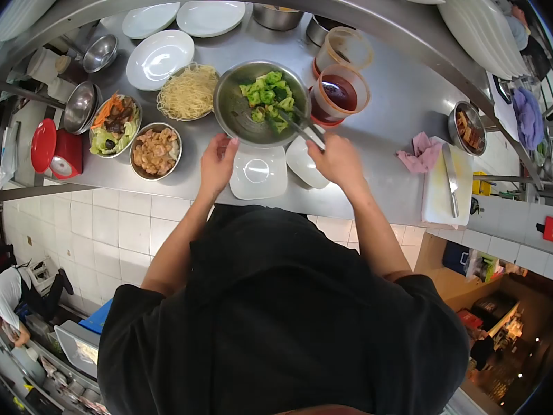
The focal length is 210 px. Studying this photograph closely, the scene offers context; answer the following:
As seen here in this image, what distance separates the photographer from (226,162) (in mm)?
428

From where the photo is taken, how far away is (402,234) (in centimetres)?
169.4

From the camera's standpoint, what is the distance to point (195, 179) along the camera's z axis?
21.82 inches

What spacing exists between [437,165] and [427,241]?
1559mm

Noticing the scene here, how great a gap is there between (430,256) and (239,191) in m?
2.34

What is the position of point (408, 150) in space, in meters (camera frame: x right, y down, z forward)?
(0.503, -0.210, 0.671)

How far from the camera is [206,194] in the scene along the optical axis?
16.70 inches

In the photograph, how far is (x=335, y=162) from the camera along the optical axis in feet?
1.21

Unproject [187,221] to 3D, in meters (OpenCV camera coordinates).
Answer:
(-0.183, 0.029, 0.409)

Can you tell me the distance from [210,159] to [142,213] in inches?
49.45

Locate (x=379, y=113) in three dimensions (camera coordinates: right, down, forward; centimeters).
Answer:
(36.5, -32.5, 62.7)

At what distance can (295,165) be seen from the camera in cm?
55.8

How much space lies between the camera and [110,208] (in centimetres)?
129.2

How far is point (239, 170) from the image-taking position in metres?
0.55

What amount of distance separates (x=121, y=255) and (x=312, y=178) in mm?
1611

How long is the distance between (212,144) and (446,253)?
8.584ft

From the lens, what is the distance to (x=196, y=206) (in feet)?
1.37

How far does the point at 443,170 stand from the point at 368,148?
0.40 metres
